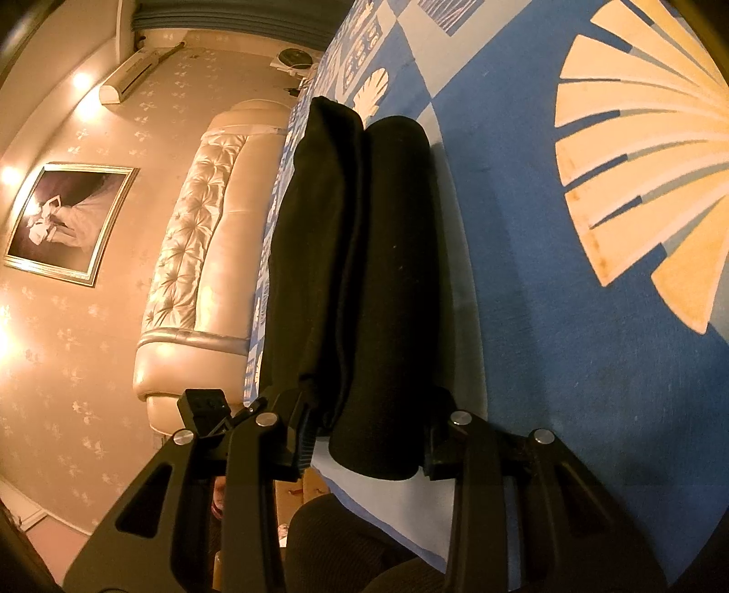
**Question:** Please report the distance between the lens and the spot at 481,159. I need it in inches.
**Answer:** Maybe 4.2 inches.

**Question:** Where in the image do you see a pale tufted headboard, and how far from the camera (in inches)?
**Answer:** 205,256, 45.7 inches

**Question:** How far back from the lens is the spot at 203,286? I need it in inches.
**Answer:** I'd say 43.5 inches.

